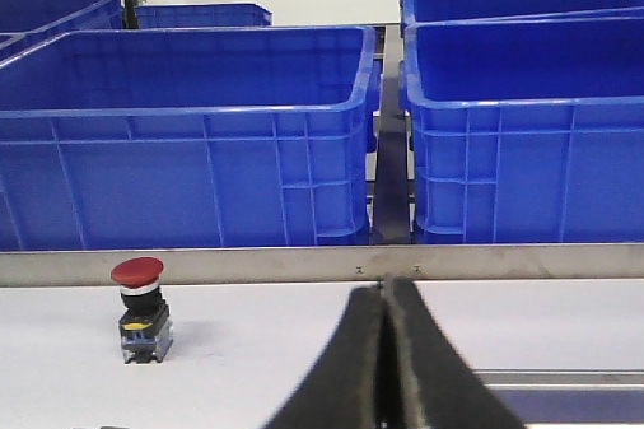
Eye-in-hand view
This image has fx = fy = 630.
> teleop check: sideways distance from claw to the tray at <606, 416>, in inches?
right by 5.8 inches
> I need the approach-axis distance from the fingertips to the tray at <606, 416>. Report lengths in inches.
9.1 inches
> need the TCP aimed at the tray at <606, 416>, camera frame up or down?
down
